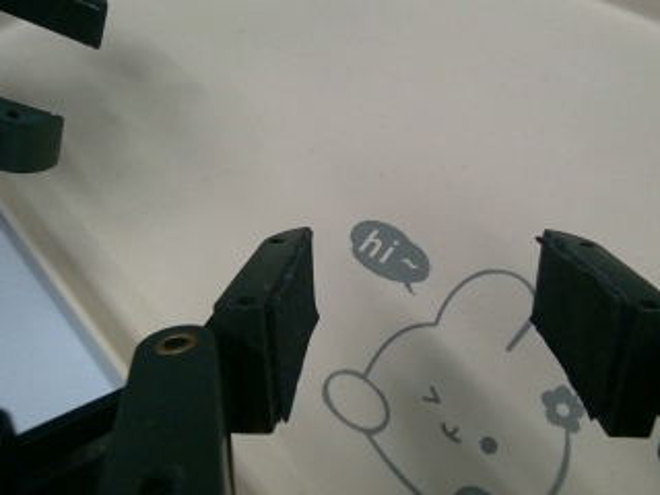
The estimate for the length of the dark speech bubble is 33 millimeters.
